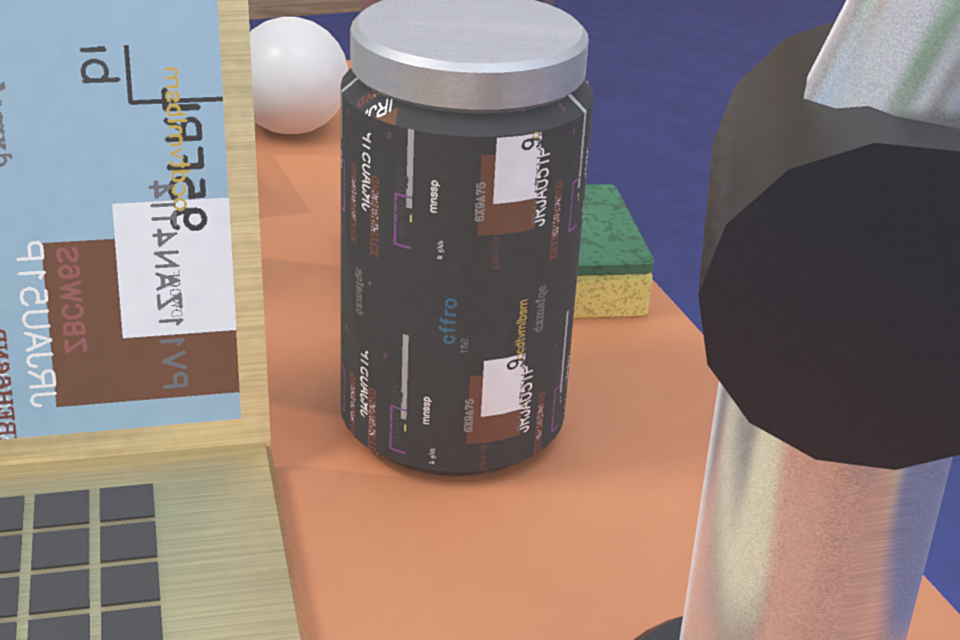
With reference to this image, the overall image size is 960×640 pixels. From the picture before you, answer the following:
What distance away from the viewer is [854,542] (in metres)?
0.288

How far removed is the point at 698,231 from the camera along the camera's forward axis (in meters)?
2.472

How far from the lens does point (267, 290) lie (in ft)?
1.915

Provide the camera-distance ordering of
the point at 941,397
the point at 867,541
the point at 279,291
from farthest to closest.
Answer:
the point at 279,291
the point at 867,541
the point at 941,397

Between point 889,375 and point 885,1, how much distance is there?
65 mm

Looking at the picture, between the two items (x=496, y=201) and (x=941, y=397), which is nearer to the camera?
(x=941, y=397)

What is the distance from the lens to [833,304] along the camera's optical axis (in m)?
0.252

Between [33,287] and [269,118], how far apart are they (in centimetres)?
27.6

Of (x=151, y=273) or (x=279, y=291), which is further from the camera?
(x=279, y=291)

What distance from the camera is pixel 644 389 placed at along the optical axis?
1.747 ft

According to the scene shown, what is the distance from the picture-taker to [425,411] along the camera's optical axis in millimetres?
462

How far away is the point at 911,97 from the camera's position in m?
0.245

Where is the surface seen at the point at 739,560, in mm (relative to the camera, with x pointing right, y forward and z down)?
(54, 301, 50)

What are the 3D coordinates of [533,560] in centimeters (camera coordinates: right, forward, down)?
(1.6, 44.4, 7.3)

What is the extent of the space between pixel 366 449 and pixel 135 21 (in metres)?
0.159

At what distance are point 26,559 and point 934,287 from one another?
0.907 feet

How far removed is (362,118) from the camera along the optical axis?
42.7 centimetres
